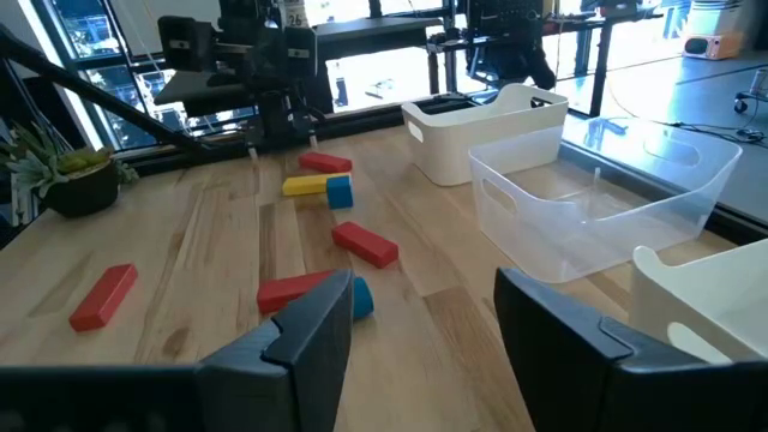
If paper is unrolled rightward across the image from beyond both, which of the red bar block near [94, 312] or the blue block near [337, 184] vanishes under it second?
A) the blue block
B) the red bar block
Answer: A) the blue block
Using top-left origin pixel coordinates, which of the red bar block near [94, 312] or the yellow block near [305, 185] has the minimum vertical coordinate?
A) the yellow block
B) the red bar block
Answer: A) the yellow block
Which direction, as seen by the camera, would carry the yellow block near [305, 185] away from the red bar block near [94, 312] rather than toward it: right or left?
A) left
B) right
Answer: B) right
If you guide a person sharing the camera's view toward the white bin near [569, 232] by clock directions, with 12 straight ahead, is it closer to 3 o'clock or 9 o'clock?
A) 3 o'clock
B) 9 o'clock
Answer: A) 3 o'clock
